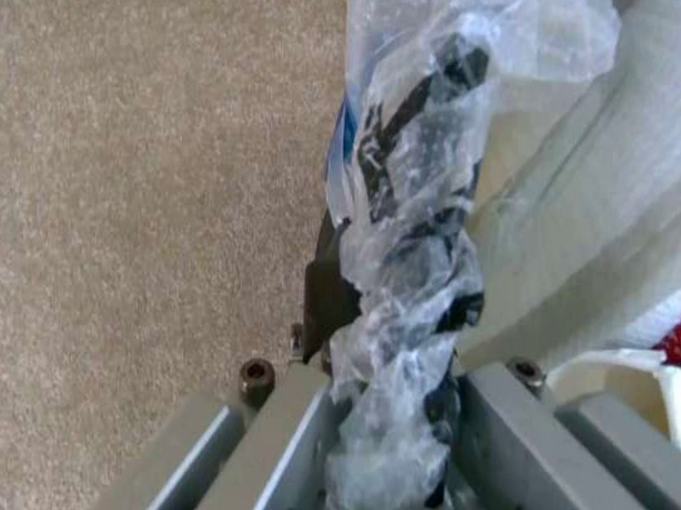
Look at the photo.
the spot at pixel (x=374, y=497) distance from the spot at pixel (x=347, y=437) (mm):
11
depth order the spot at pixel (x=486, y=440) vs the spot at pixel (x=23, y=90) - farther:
spot at pixel (x=23, y=90)
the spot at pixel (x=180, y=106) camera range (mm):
344
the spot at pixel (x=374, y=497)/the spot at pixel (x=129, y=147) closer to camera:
spot at pixel (x=374, y=497)
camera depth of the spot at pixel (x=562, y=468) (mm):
74
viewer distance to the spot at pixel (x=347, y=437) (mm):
90
